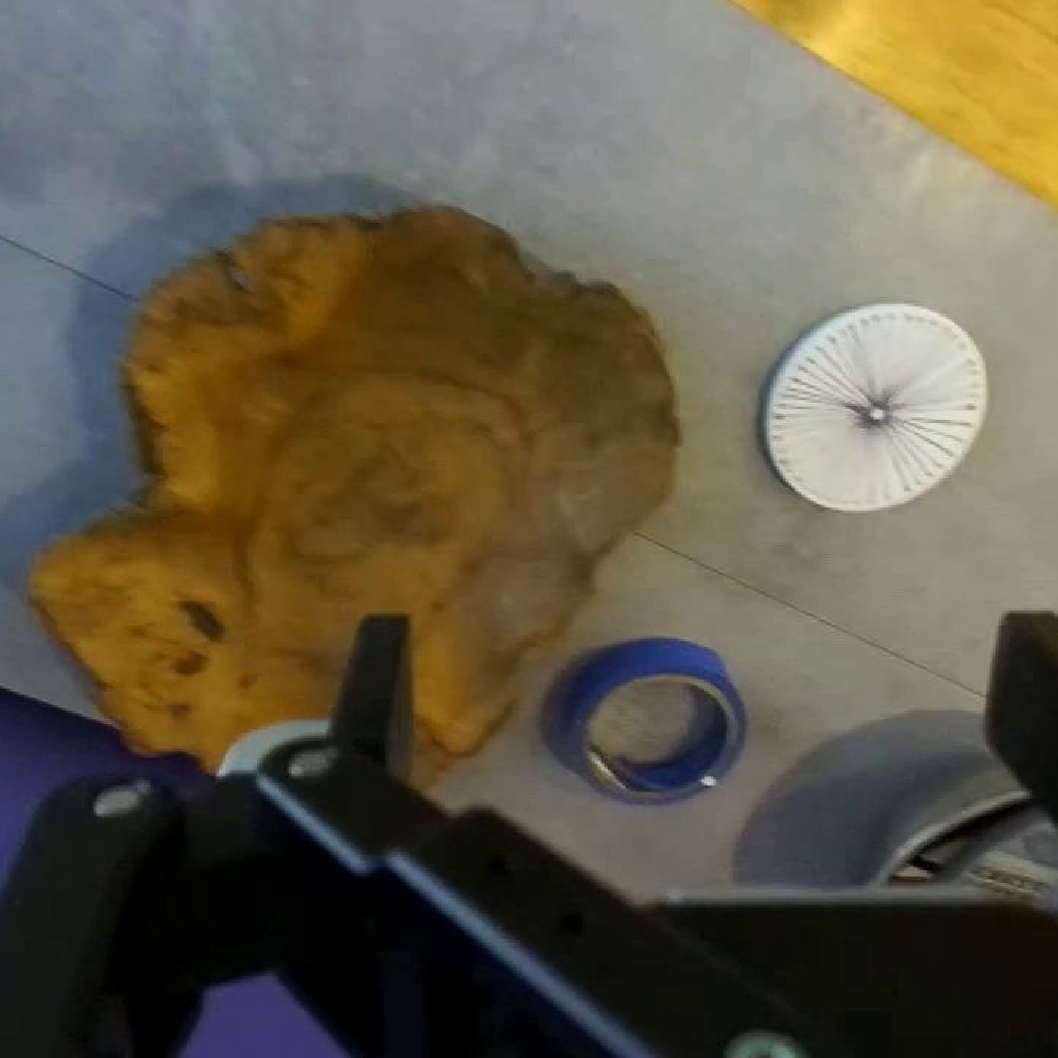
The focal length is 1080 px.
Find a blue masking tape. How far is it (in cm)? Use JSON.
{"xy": [632, 663], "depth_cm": 56.0}
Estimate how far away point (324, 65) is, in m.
0.433
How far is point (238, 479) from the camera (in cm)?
48.8
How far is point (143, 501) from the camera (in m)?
0.470
